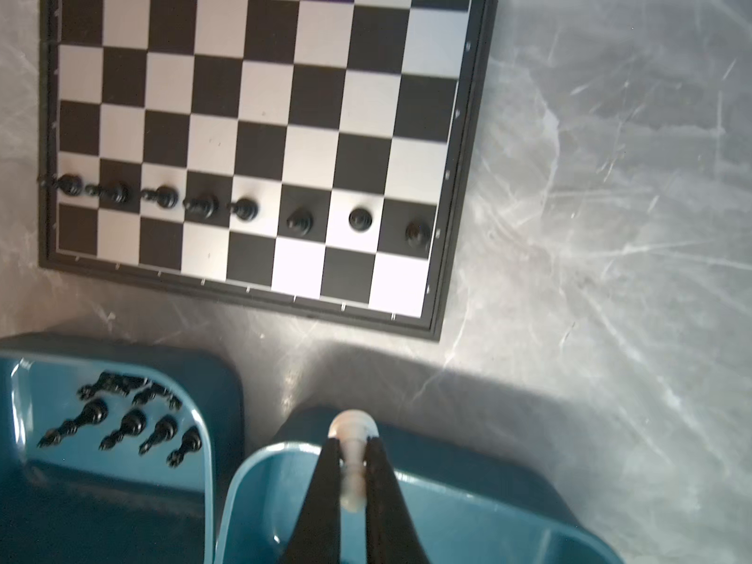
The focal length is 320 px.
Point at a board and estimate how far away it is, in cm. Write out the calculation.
Location: (293, 106)
Opposite edges: (41, 101), (467, 170)
Apparent span = √((467 - 41)² + (170 - 101)²) = 432 px
Actual span ≈ 31.3 cm
Distance = focal length × actual span / apparent span = 320 × 31.3 / 432 = 23.2 cm
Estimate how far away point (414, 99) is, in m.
0.20
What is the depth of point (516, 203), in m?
0.22
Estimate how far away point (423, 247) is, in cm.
21.1
